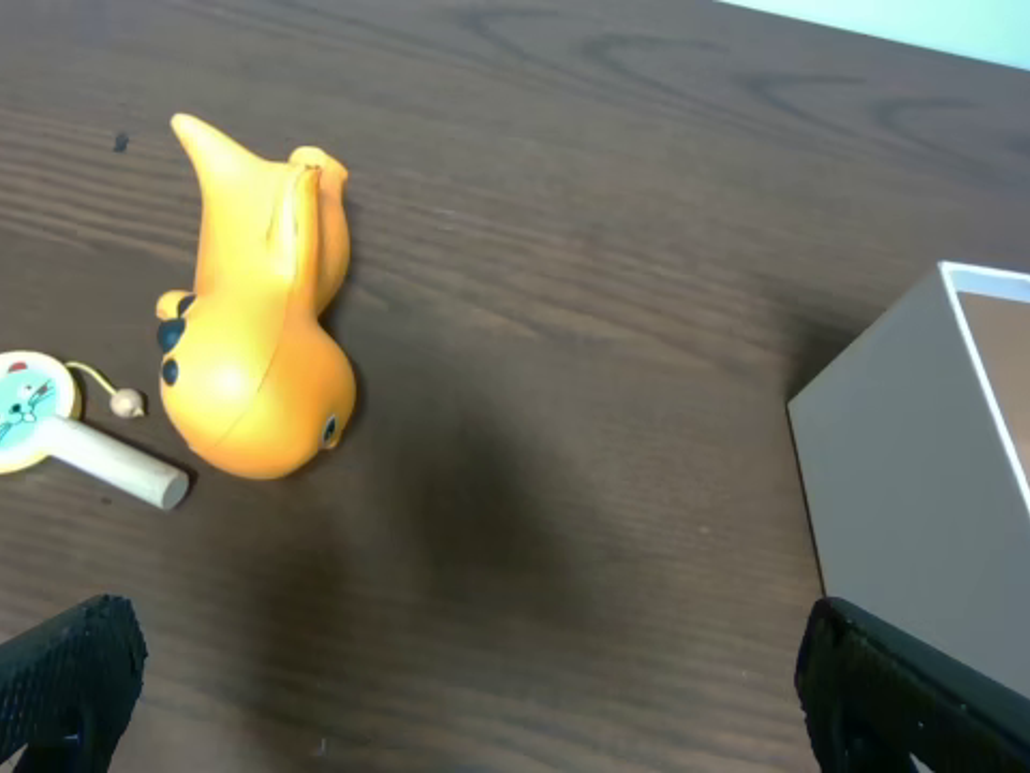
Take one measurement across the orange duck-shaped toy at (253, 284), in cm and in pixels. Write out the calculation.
Actual size ≈ 12.7 cm
Endpoints: (248, 150), (261, 476)
Apparent size = √((261 − 248)² + (476 − 150)²) = 326 px
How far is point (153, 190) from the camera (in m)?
0.340
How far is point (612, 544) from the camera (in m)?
0.279
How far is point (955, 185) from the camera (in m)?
0.436
